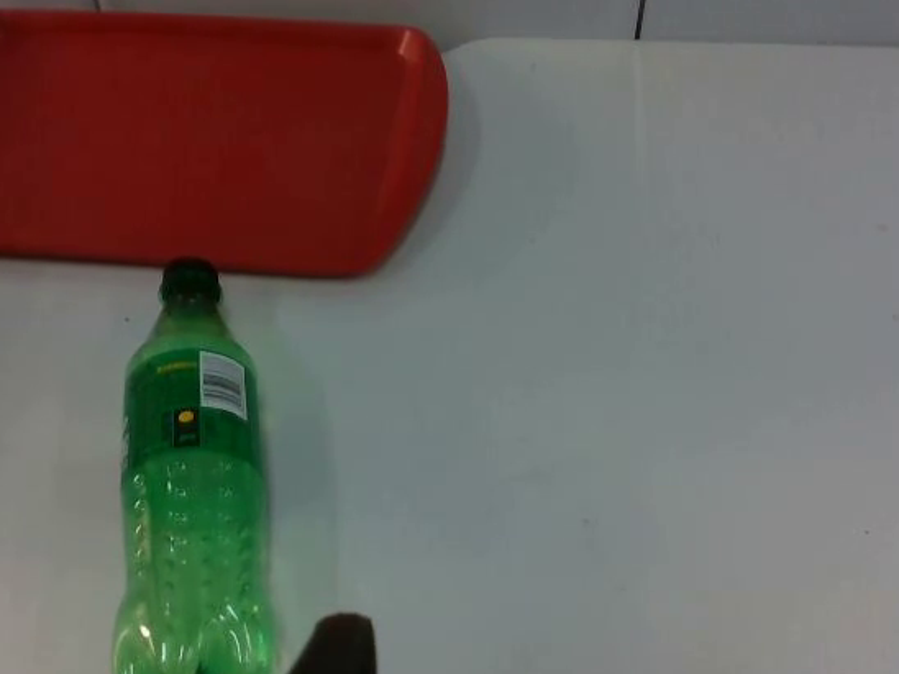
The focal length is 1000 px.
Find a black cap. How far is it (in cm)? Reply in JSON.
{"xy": [192, 277], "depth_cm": 51.6}
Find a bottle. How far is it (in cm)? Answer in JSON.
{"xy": [196, 630], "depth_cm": 38.7}
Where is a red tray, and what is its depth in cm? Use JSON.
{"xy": [268, 146], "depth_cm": 65.2}
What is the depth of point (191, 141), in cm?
65.8
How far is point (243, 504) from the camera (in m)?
0.422
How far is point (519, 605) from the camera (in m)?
0.437
